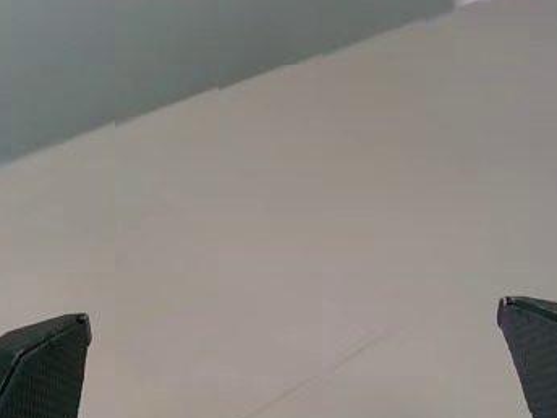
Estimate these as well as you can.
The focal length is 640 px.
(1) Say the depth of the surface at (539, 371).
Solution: 9.4 centimeters.
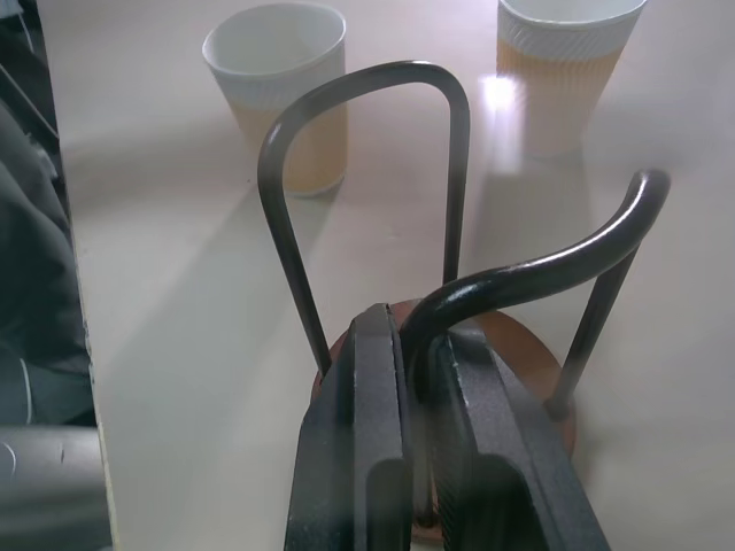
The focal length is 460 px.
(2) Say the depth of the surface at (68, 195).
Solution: 31.0 centimeters.
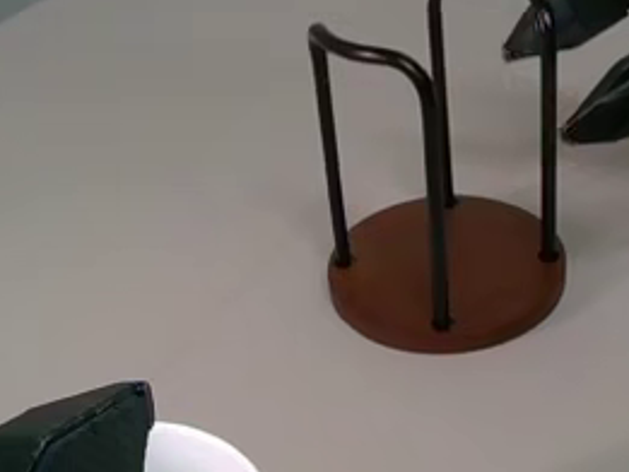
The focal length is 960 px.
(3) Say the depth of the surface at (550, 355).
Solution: 35.3 centimeters.
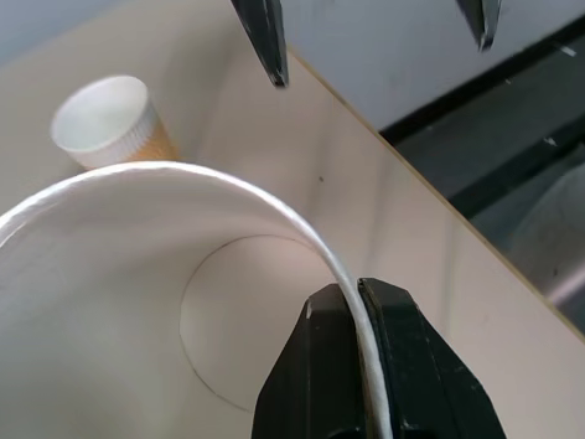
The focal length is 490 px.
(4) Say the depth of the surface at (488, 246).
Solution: 29.1 centimeters.
